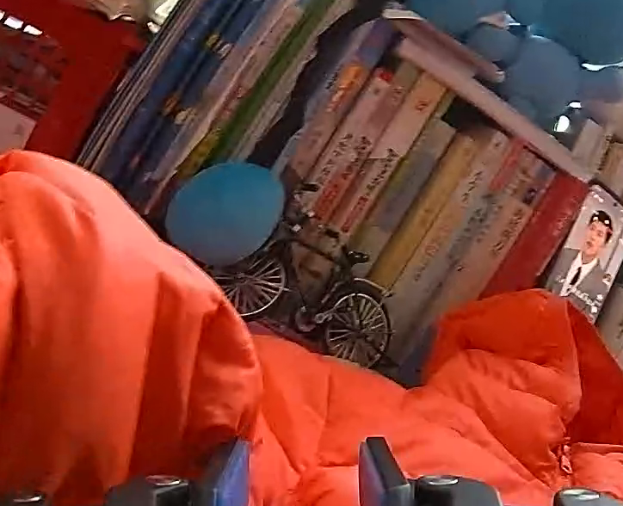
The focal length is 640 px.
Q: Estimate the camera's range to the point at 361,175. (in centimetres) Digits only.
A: 48.8
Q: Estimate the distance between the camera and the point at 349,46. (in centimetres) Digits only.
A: 44.9
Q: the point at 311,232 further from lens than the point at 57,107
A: Yes
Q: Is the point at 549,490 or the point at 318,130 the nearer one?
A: point at 549,490
